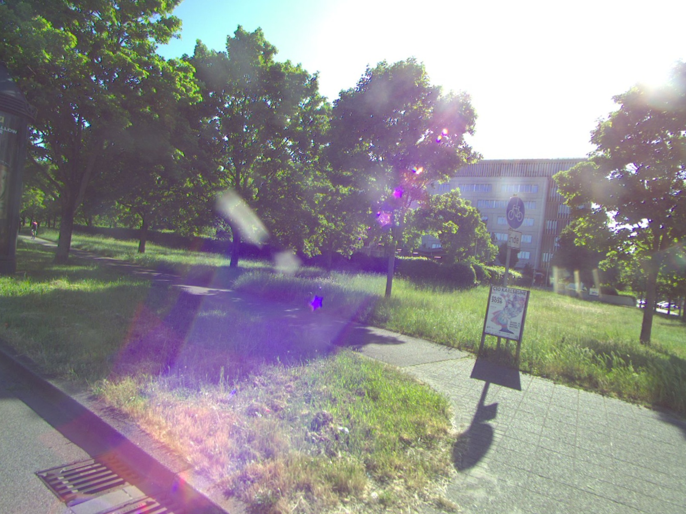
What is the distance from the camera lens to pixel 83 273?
41.2 feet

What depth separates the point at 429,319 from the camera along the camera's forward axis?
933 cm

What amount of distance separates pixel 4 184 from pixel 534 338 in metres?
12.8

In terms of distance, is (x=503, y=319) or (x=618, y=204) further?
(x=618, y=204)

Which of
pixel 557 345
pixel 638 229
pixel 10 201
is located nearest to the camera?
pixel 557 345

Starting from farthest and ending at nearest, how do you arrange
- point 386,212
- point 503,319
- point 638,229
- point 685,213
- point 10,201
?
point 386,212 → point 638,229 → point 685,213 → point 10,201 → point 503,319

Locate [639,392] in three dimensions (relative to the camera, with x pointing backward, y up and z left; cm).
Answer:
(-612, -189, -426)

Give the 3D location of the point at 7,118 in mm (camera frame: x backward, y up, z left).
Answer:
(-10403, 3284, 8294)

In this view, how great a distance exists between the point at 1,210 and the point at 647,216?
17675 mm

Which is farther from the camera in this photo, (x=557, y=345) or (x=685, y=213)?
(x=685, y=213)

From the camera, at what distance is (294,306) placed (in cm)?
1163

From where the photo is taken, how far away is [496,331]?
7.74 m

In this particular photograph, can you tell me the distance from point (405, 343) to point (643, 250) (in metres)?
11.9

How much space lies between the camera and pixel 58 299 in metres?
7.48

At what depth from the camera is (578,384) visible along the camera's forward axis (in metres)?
6.36

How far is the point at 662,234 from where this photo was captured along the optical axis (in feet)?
47.7

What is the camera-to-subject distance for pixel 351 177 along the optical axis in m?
17.5

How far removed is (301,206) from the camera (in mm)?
24120

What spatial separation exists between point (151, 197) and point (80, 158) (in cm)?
543

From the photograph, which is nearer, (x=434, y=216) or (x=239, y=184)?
(x=434, y=216)

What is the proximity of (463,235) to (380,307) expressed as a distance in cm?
3108

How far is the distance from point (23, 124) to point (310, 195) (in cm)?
1193

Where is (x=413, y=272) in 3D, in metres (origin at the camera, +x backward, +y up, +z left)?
(-38.47, -1.39, -6.43)
